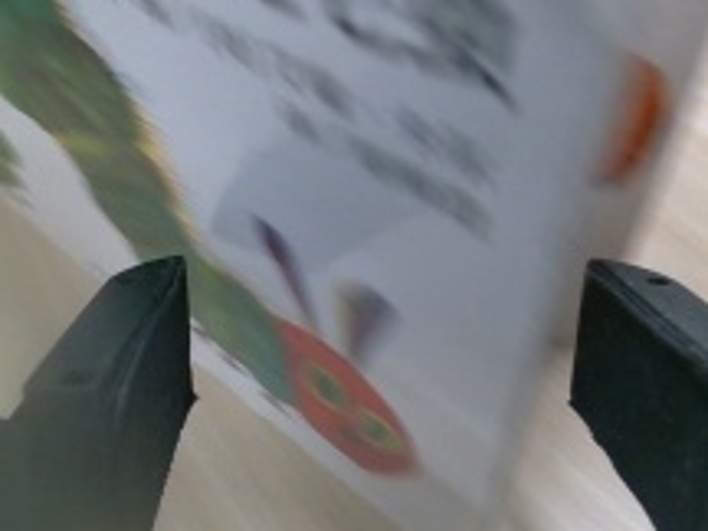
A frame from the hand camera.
estimated 3D distance, the cover at (280, 152) to the spot at pixel (316, 240) - 1.4 cm
the cover at (280, 152) z-depth - 9.4 cm
the spot at pixel (96, 106) or the spot at pixel (63, 231) farther away - the spot at pixel (63, 231)
farther one between the spot at pixel (18, 329) and the spot at pixel (385, 260) - the spot at pixel (18, 329)
the spot at pixel (408, 224) camera distance - 8.6 cm
the spot at pixel (316, 240) z-depth - 10.1 cm
the spot at pixel (260, 119) range from camera - 9.3 cm
